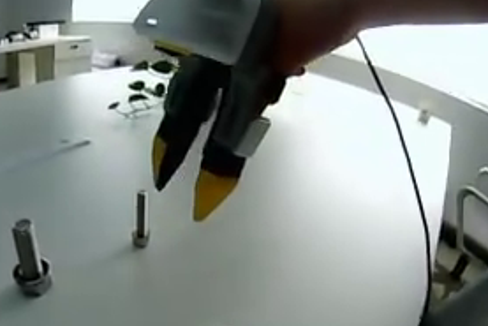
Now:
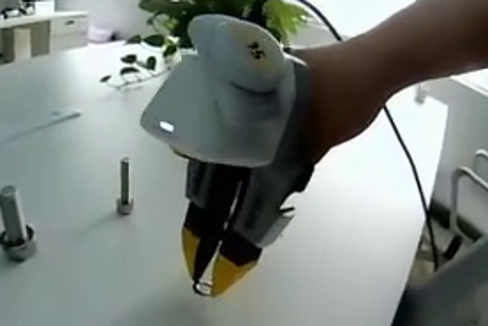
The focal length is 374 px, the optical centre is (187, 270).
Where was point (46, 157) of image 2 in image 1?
[57, 187]
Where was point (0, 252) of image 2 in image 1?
[15, 287]
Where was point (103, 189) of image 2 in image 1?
[117, 219]
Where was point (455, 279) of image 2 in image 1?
[471, 305]
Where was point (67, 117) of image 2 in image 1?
[77, 145]
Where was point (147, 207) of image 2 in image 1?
[162, 239]
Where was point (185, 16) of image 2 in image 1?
hidden
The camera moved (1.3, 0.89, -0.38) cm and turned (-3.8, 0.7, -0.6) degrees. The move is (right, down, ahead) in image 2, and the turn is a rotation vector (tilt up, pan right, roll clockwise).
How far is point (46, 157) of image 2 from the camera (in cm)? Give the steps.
Same point in image 1: (57, 187)
Lens distortion: too large to triangulate
Depth by eye ~ 46.9 cm
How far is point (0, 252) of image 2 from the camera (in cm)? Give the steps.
Same point in image 1: (15, 287)
Lens distortion: too large to triangulate
Depth by eye ~ 32.3 cm
